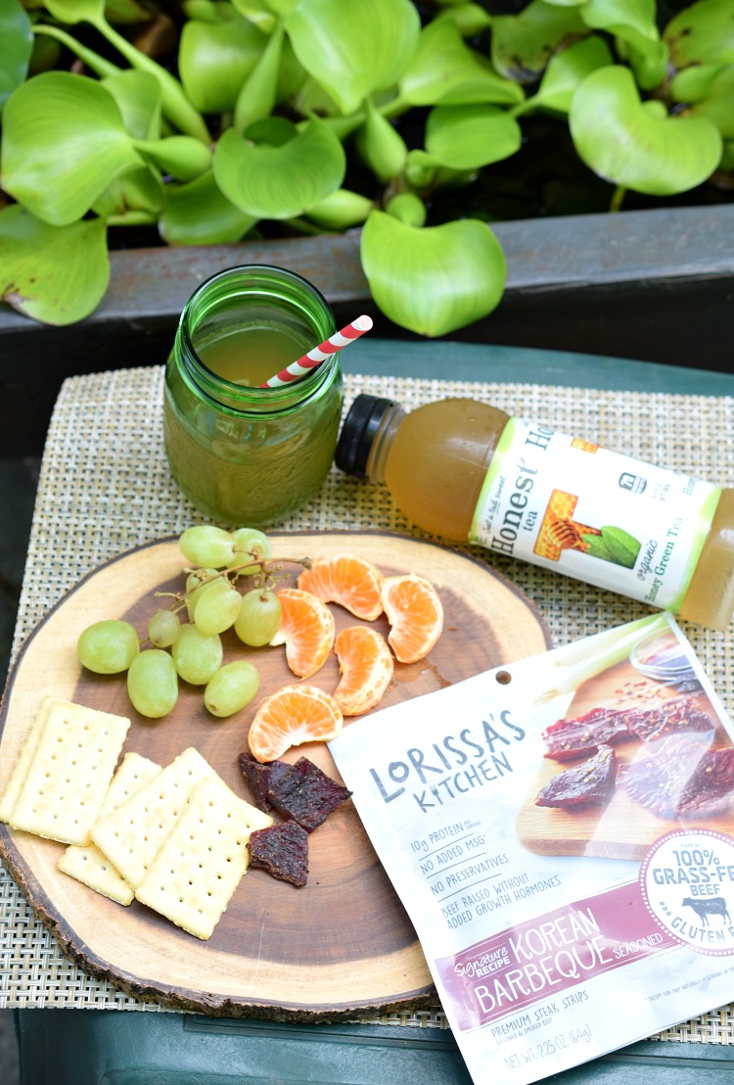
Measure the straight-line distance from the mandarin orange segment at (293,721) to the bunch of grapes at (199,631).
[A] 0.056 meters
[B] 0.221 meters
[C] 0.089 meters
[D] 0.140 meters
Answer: [A] 0.056 meters
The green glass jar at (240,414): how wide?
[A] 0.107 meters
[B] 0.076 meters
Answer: [B] 0.076 meters
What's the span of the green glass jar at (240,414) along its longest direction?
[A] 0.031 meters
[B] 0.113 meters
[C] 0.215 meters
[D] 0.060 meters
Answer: [B] 0.113 meters
